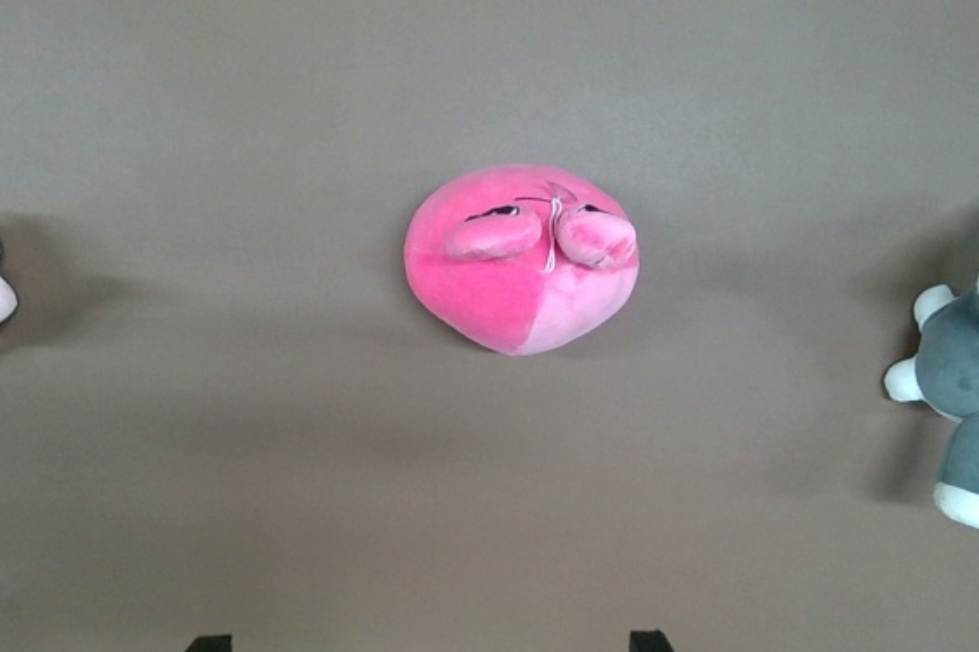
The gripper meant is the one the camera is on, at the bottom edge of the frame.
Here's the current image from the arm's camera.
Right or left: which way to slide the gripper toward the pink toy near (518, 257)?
right
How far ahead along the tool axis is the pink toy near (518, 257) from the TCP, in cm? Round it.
about 32 cm
